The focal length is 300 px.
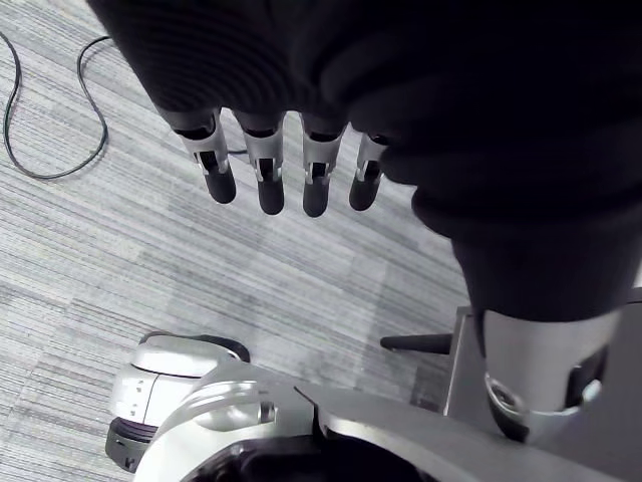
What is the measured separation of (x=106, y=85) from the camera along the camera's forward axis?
2.015ft

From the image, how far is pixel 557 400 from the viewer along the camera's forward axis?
62 millimetres

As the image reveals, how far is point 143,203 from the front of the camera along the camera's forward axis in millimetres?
601

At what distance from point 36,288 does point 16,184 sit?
0.619ft

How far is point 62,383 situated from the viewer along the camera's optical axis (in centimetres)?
50.4

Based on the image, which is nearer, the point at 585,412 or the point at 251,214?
the point at 585,412

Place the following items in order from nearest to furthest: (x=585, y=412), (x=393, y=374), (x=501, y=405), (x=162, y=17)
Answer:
(x=162, y=17)
(x=501, y=405)
(x=585, y=412)
(x=393, y=374)

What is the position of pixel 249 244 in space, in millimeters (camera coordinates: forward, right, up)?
(664, -178, 9)

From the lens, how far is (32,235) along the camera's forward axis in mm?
523

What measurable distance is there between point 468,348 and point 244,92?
18.74 inches

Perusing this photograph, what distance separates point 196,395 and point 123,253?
54.3cm

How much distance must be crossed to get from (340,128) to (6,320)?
676 mm

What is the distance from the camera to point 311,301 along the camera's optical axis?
68.6cm

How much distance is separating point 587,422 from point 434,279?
0.542 metres

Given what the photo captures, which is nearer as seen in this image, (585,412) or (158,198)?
(585,412)

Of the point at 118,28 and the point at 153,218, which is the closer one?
the point at 118,28

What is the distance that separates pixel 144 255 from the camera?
0.585m

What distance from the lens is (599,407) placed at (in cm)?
27.9

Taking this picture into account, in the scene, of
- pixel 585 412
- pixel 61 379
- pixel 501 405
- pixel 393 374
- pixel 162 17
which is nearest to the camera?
pixel 162 17

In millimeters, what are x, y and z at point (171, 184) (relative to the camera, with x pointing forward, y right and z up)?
(627, -330, 132)

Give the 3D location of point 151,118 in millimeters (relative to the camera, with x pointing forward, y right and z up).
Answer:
(637, -375, 271)

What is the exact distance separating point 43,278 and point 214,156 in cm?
58.7

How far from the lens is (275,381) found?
0.147 metres
